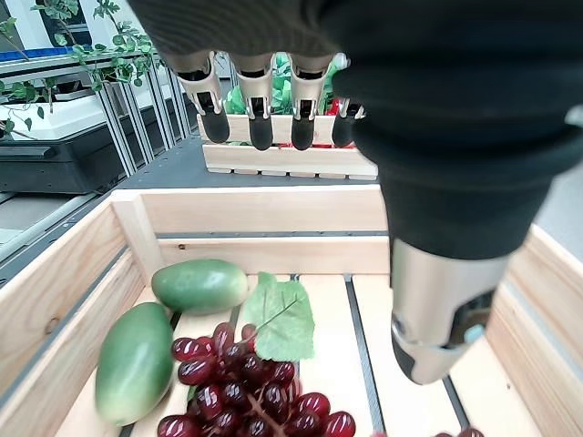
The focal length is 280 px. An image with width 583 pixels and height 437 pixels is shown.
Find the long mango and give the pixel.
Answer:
(135, 363)

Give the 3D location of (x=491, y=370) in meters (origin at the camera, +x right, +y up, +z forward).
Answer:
(0.188, -0.132, 0.277)

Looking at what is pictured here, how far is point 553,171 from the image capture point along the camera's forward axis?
53mm

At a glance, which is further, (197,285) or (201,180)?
(201,180)

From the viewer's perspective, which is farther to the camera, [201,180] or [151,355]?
[201,180]

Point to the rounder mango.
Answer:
(201,285)

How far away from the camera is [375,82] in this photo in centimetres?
5.6

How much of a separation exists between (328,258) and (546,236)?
213 millimetres

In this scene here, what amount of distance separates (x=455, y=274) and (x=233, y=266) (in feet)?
0.965

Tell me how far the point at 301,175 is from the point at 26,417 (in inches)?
21.53

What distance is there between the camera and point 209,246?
1.163 feet

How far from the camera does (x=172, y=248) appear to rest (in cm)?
35.8

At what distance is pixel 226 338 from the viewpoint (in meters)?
0.252

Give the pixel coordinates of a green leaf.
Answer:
[278,319]

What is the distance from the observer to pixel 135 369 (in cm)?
23.7

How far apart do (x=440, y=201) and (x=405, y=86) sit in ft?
0.083

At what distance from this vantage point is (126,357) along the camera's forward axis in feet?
0.794

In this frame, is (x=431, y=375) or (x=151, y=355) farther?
(x=151, y=355)

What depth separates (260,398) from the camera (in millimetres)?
224

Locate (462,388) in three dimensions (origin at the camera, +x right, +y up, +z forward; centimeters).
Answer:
(15.1, -14.1, 26.3)
